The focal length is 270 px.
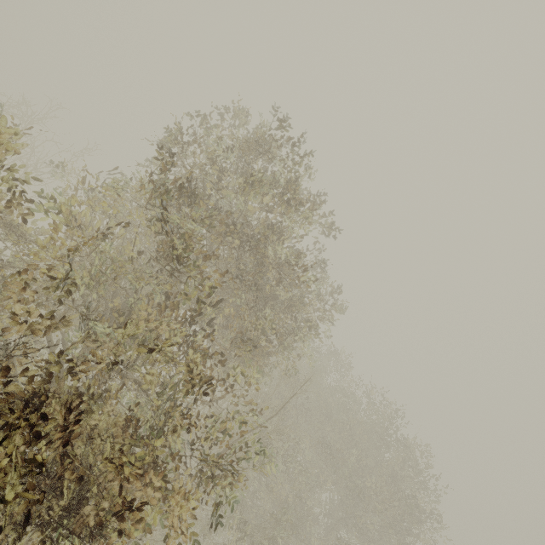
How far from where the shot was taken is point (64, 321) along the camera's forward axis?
131 inches

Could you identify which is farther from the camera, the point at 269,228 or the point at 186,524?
the point at 269,228

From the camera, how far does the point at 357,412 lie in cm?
1675

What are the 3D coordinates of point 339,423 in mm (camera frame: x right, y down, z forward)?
(3555, 8039, 14492)

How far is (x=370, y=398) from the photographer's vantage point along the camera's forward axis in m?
15.6

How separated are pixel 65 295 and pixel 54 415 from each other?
1.46 meters

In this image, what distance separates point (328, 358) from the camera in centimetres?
1830

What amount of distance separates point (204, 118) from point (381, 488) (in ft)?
52.6

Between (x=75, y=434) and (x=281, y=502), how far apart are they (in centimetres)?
1482

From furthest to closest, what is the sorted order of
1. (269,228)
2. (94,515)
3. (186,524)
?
(269,228) > (186,524) > (94,515)

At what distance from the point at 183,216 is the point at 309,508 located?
16100 millimetres

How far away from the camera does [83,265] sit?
5.16 m

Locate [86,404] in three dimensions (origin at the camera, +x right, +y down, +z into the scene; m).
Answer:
(-2.27, 1.61, 3.33)

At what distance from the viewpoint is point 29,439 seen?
7.50ft

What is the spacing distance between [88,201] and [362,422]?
15.6 meters

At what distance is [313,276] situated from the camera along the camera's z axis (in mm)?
5613

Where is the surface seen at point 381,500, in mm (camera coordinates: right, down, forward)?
(5089, 10678, 12773)

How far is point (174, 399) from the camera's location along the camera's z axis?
4895mm

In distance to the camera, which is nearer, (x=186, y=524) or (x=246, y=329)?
(x=186, y=524)

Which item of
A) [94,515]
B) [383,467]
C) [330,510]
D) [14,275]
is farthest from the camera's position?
[330,510]

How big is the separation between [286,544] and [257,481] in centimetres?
332

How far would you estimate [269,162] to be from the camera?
7.05m

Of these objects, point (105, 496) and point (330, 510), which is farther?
point (330, 510)
